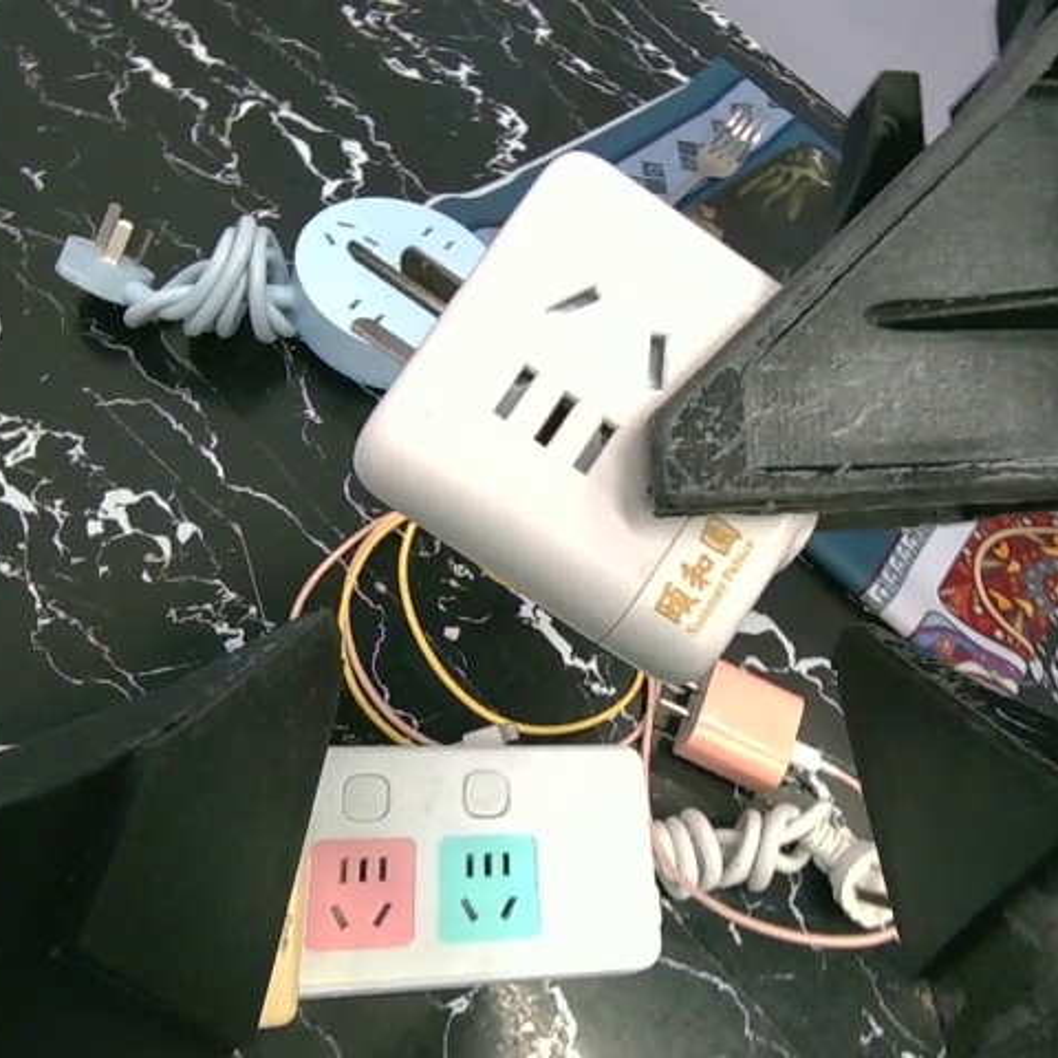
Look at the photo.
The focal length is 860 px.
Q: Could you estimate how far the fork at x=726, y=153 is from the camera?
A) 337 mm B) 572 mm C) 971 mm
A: B
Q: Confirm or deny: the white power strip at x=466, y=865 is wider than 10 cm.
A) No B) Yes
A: A
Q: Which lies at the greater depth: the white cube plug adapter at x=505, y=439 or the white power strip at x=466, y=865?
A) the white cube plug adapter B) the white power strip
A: B
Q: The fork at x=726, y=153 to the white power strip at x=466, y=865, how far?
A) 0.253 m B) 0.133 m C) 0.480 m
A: C
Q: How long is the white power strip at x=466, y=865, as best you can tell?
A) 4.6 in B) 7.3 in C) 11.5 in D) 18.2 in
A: A
